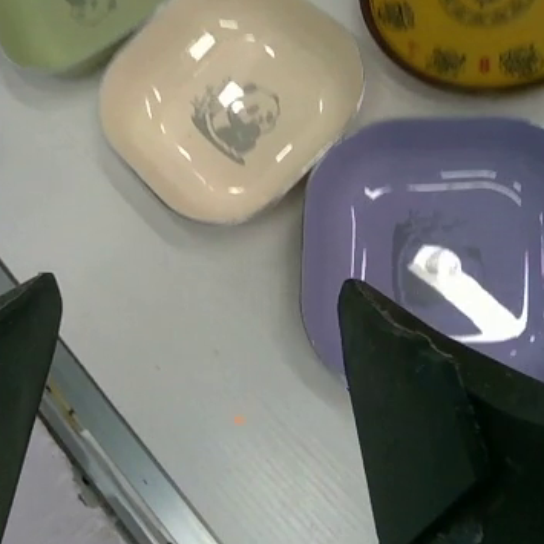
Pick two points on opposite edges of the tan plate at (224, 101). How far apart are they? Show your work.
True span: about 15.2 cm
Edges: (146, 181), (315, 8)
Apparent span = sqrt((315 - 146)^2 + (181 - 8)^2) = 242 px
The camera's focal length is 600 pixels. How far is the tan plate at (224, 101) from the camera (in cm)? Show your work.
Depth = focal length * true span / apparent span = 600 * 15.2 / 242 = 37.7 cm
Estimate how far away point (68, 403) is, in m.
0.377
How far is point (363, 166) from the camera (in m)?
0.353
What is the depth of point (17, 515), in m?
0.368
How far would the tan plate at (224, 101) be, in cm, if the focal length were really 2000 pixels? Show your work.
Depth = focal length * true span / apparent span = 2000 * 15.2 / 242 = 125.6 cm
